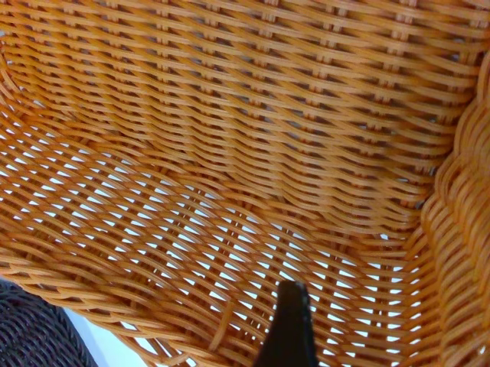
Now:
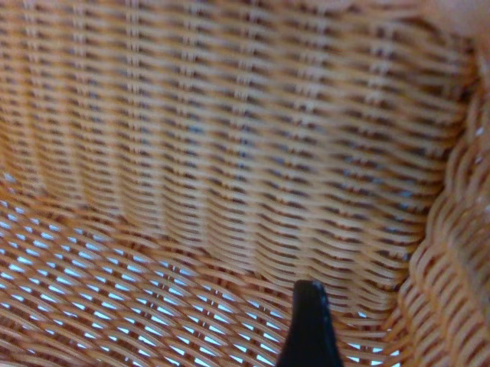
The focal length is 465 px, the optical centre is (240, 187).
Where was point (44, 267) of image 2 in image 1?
[74, 187]
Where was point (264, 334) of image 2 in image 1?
[287, 253]
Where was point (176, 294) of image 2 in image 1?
[202, 215]
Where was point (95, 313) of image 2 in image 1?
[125, 229]
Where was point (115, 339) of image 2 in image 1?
[144, 253]
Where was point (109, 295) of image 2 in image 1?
[138, 214]
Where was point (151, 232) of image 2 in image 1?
[177, 158]
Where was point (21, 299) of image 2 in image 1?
[54, 215]
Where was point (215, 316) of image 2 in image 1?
[239, 237]
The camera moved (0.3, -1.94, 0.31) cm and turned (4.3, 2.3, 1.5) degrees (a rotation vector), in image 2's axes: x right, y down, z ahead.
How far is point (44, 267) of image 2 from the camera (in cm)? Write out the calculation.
Same point in image 1: (74, 187)
Lens distortion: small
Corrected for the turn = (74, 187) rotated by (-4.3, -2.3, -1.5) degrees = (53, 227)
Parallax in y = 227 - 267 = -40 px
Pixels from centre = 227 - 187 = 40 px
Depth = (focal length × move down - pixels from centre × move ahead) / parallax = (465 × (-1.94) - 40 × 0.31) / (-40) = (-902.1 - 12.4) / (-40) = -914.5 / (-40) = 22.9 cm
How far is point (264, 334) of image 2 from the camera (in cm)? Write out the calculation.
Same point in image 1: (287, 253)
Lens distortion: small
Corrected for the turn = (287, 253) rotated by (-4.3, -2.3, -1.5) degrees = (271, 288)
Parallax in y = 288 - 334 = -46 px
Pixels from centre = 288 - 187 = 101 px
Depth = (focal length × move down - pixels from centre × move ahead) / parallax = (465 × (-1.94) - 101 × 0.31) / (-46) = (-902.1 - 31.31) / (-46) = -933.41 / (-46) = 20.3 cm
